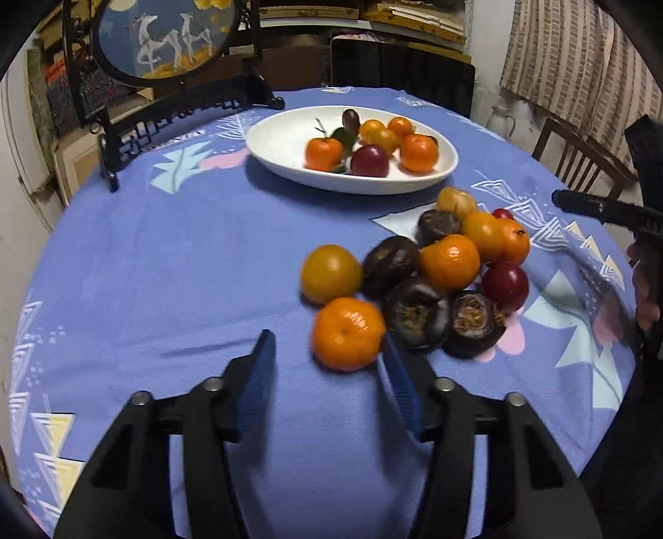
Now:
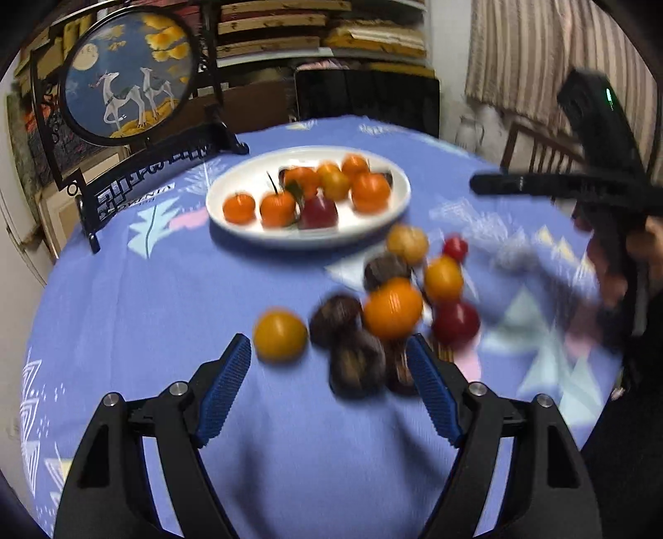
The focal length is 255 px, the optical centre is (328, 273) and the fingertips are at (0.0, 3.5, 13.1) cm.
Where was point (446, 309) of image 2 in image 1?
[498, 272]
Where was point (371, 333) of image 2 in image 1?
[431, 282]
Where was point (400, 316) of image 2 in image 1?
[462, 268]
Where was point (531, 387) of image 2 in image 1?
[567, 363]
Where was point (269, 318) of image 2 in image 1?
[321, 253]
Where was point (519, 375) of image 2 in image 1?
[558, 349]
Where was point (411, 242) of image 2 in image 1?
[463, 204]
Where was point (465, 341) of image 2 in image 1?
[518, 304]
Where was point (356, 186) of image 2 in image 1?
[405, 145]
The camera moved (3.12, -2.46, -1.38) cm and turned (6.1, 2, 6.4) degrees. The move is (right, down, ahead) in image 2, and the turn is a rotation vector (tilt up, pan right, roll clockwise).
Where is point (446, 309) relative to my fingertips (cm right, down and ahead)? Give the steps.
Same point in image 1: (498, 272)
Lens distortion: too large to triangulate
Depth by eye ≈ 16.4 cm
Right of the camera ≈ 8.3 cm
Down from the camera ≈ 2.6 cm
From the fingertips = (right, down, depth) − fingertips = (8.3, 2.6, 16.4) − (0.0, 3.5, 13.1) = (8.3, -0.9, 3.3) cm
Between the fingers? no
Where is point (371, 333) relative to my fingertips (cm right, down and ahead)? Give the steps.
Same point in image 1: (431, 282)
Lens distortion: too large to triangulate
Depth by eye ≈ 15.5 cm
Right of the camera ≈ 2.7 cm
Down from the camera ≈ 3.8 cm
From the fingertips = (right, down, depth) − fingertips = (2.7, 3.8, 15.5) − (0.0, 3.5, 13.1) = (2.7, 0.3, 2.4) cm
Between the fingers? no
